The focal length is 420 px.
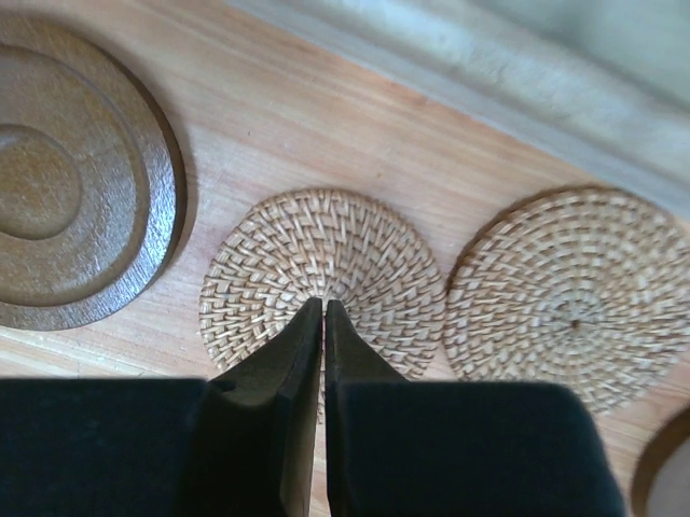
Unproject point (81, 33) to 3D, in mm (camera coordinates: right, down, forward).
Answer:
(-89, -76, 142)

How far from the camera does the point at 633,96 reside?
0.341ft

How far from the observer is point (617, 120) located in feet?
0.34

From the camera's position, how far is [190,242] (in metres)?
0.16

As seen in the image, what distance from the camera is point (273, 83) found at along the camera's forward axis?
14.8 cm

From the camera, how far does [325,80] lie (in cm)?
14.9

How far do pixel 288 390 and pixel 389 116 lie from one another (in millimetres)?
113

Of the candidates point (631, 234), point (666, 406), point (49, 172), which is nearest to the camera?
point (49, 172)

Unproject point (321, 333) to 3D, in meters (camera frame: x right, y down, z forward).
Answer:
(-0.006, 0.022, 0.116)

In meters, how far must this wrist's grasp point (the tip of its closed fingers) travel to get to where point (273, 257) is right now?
0.03

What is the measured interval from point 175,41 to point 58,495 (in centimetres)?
15.2

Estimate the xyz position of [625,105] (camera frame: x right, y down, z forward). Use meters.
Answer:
(0.071, -0.038, 0.104)

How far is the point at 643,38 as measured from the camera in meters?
0.14

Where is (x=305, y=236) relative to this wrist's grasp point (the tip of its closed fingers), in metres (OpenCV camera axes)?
(-0.007, -0.027, 0.010)

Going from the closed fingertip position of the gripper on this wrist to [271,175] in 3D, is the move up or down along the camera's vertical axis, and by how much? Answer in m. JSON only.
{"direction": "up", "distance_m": 0.050}

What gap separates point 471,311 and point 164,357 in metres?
0.13

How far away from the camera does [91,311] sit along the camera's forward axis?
15.7 centimetres

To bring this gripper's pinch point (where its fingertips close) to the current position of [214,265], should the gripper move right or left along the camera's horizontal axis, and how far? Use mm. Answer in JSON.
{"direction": "left", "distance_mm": 42}

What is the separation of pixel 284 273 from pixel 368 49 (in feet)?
0.28

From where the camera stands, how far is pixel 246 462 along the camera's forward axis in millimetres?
48

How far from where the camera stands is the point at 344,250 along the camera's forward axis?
161mm

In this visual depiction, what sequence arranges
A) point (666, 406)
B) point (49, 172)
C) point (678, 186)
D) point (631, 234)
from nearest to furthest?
point (678, 186)
point (49, 172)
point (631, 234)
point (666, 406)

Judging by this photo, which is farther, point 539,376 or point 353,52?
point 539,376

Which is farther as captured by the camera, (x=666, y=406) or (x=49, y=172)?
(x=666, y=406)

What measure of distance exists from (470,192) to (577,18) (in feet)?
0.22
